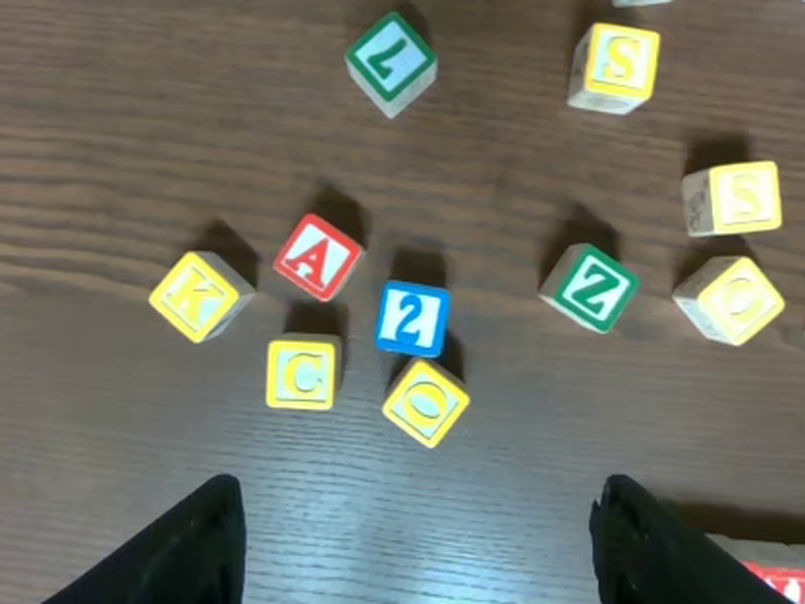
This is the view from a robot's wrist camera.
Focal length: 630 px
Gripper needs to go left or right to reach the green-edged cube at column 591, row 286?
Right.
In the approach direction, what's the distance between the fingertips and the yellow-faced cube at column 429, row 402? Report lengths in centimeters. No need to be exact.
16 cm.
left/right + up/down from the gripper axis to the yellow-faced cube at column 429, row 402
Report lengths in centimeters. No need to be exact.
1 cm to the right; 10 cm down.
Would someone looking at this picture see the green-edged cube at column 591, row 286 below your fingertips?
No.
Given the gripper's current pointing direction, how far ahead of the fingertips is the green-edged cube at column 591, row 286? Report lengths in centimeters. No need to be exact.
18 cm.
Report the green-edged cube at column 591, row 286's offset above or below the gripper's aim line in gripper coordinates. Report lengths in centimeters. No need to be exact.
5 cm down.
